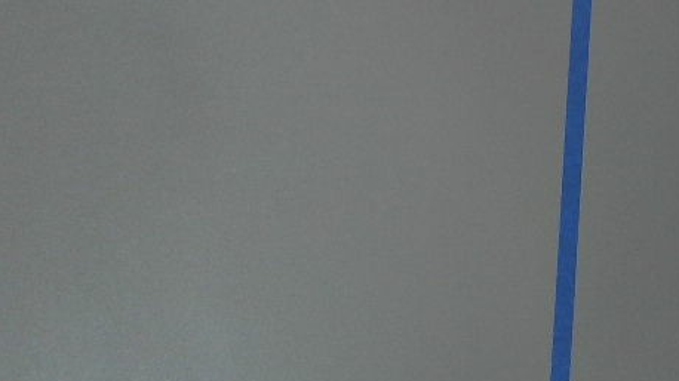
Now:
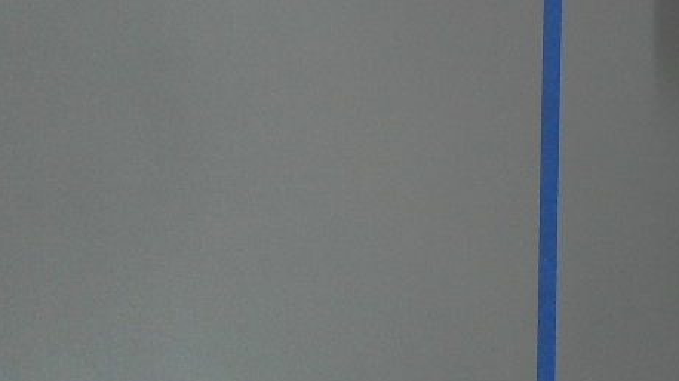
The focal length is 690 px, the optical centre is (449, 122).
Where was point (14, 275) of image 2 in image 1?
[21, 209]
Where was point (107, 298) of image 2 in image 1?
[116, 236]
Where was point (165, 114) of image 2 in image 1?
[180, 50]
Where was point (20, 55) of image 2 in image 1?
out of view
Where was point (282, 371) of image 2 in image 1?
[293, 316]
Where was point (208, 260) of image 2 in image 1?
[220, 201]
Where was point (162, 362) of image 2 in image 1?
[171, 303]
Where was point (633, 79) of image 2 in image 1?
[665, 32]
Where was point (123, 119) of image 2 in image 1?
[137, 53]
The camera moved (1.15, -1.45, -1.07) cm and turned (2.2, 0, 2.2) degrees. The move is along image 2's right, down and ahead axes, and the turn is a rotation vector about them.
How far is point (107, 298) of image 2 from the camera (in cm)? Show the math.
Same point in image 1: (116, 236)
Lens distortion: small
Without the rotation = (116, 236) rotated by (-2.2, 0, -2.2) degrees = (119, 276)
Disparity in y = 276 − 298 = -22 px
Pixels from centre = 276 − 122 = 154 px
Depth = (focal length × move down − pixels from centre × move ahead) ÷ disparity = (690 × (-1.45) − 154 × (-1.07)) ÷ (-22) = (-1000.5 − (-164.78)) ÷ (-22) = -835.72 ÷ (-22) = 38.0 cm
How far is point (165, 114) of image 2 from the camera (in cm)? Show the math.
Same point in image 1: (180, 50)
Lens distortion: small
Without the rotation = (180, 50) rotated by (-2.2, 0, -2.2) degrees = (179, 87)
Disparity in y = 87 − 114 = -27 px
Pixels from centre = 87 − 122 = -35 px
Depth = (focal length × move down − pixels from centre × move ahead) ÷ disparity = (690 × (-1.45) − (-35) × (-1.07)) ÷ (-27) = (-1000.5 − 37.45) ÷ (-27) = -1037.95 ÷ (-27) = 38.4 cm
